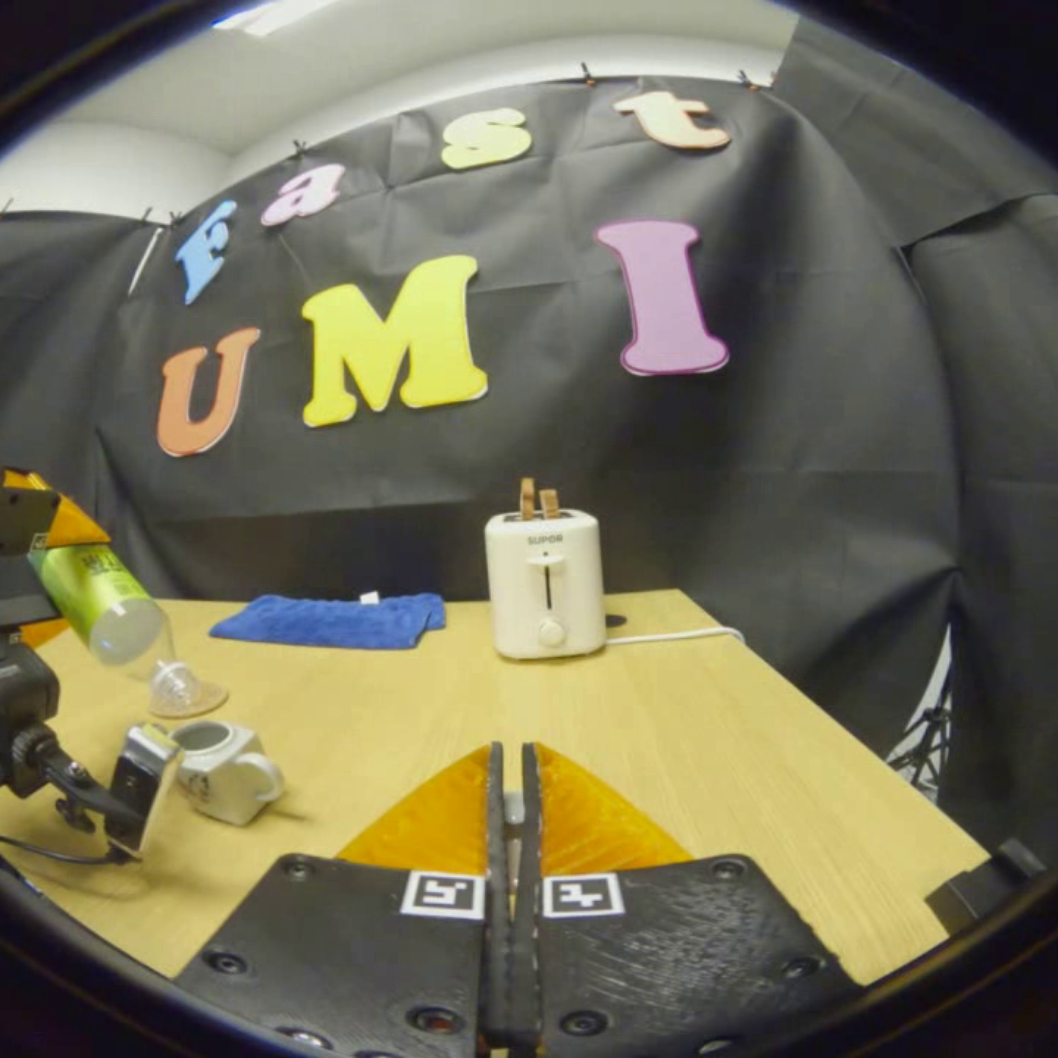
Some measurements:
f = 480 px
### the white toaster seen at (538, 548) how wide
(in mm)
122 millimeters

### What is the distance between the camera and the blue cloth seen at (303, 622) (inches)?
26 inches

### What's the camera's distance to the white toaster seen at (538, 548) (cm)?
51 centimeters

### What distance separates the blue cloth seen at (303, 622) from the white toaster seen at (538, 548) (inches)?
15 inches

